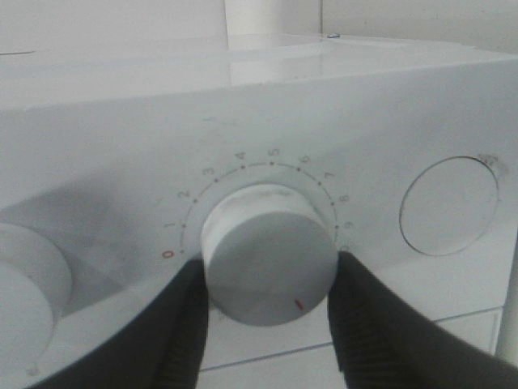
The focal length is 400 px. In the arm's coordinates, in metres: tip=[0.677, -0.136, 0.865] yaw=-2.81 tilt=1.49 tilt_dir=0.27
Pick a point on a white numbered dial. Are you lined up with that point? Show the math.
White numbered dial: at (267, 247)
Spot straight below the gripper: (260, 285)
Gap right in the picture ≈ 0.010 m
Gap up in the picture ≈ 0.018 m
Picture right, in the arm's axes = (cos(yaw), sin(yaw)) = (cos(-2.81), sin(-2.81)) = (-0.946, -0.326)
Picture up, in the arm's axes = (-sin(yaw), cos(yaw)) = (0.326, -0.946)
Move = gap right · picture right + gap up · picture up = 0.010 · (-0.946, -0.326) + 0.018 · (0.326, -0.946) = (-0.004, -0.020) m
Goal = tip + move = (0.677, -0.136) + (-0.004, -0.020) = (0.673, -0.156) m
Distance to move = √((-0.004)² + (-0.020)²) = 0.02040 m
Lined up (within 0.02 m)? 0.02040 ≥ 0.02, so no
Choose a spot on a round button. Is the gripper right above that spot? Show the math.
Round button: at (449, 207)
Spot straight below the gripper: (260, 285)
Gap right in the picture ≈ -0.010 m (measured in the arm's xy plane; from this camera angle, the point appears right of the landing spot)
Gap up in the picture ≈ 0.019 m
Picture right, in the arm's axes = (cos(yaw), sin(yaw)) = (cos(-2.81), sin(-2.81)) = (-0.946, -0.326)
Picture up, in the arm's axes = (-sin(yaw), cos(yaw)) = (0.326, -0.946)
Move = gap right · picture right + gap up · picture up = -0.010 · (-0.946, -0.326) + 0.019 · (0.326, -0.946) = (0.016, -0.015) m
Goal = tip + move = (0.677, -0.136) + (0.016, -0.015) = (0.693, -0.151) m
Distance to move = √(0.016² + (-0.015)²) = 0.022 m
Lined up (within 0.02 m)? 0.022 ≥ 0.02, so no
